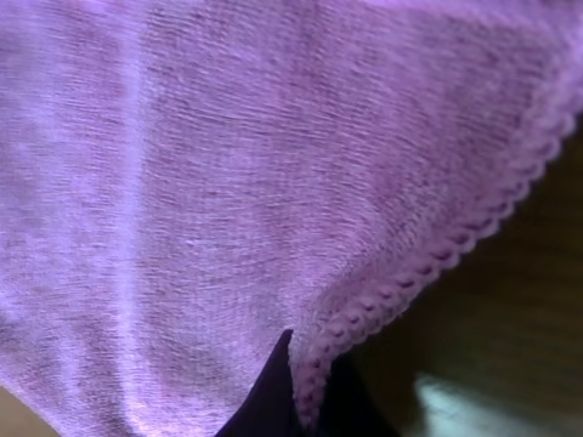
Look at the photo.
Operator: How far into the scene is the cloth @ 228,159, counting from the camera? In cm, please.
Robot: 10.1
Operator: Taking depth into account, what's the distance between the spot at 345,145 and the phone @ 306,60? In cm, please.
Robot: Not in view
